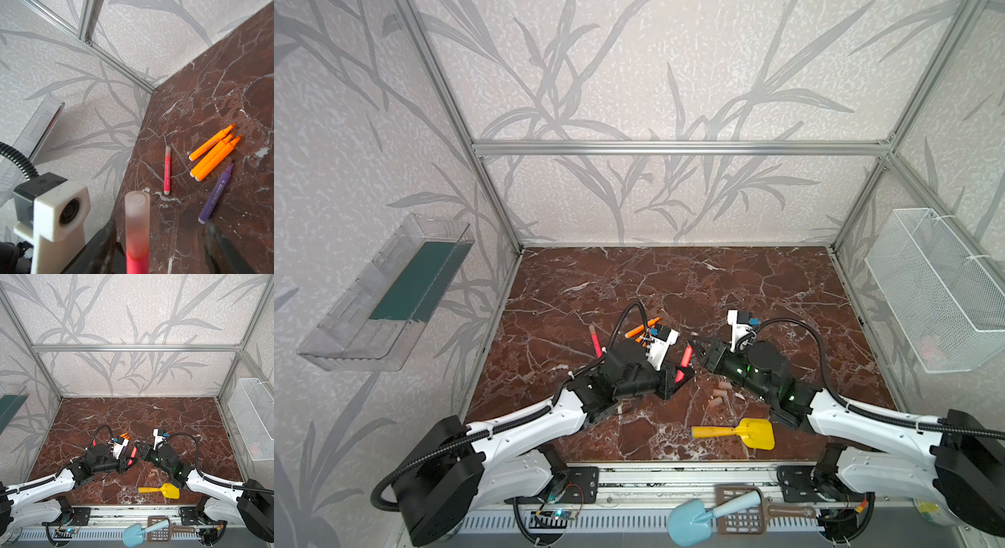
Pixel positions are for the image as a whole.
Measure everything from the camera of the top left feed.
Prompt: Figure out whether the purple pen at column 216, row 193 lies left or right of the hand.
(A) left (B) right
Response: B

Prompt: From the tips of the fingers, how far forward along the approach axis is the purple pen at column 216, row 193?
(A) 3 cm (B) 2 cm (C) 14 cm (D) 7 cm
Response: C

